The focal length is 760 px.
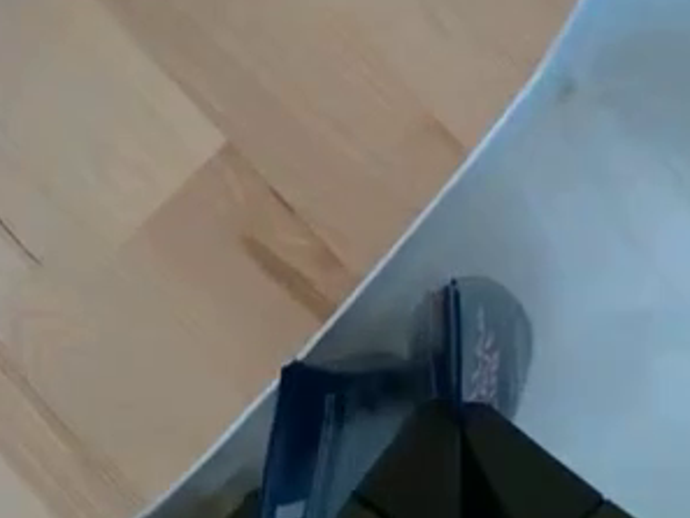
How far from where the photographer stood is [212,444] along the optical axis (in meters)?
0.224

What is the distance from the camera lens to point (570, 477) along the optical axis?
78 millimetres

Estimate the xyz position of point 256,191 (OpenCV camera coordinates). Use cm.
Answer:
(-2.5, -1.9, 22.1)

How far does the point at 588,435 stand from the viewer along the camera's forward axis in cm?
20.5

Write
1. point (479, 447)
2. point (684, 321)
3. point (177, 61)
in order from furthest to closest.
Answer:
point (177, 61)
point (684, 321)
point (479, 447)

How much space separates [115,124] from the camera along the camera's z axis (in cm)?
22.7

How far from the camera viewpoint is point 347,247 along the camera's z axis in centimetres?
21.7

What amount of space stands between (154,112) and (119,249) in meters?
0.041

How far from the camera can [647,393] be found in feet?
0.664

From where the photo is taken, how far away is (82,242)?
22.9cm

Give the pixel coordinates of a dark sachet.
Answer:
(461, 337)

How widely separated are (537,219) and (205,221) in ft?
0.311

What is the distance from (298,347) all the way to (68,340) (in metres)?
0.071

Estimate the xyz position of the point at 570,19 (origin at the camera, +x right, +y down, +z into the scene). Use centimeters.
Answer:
(5.9, -6.3, 19.9)

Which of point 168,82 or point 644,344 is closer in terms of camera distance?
point 644,344

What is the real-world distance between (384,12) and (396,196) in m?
0.051

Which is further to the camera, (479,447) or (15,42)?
(15,42)

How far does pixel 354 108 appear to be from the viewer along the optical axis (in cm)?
21.6
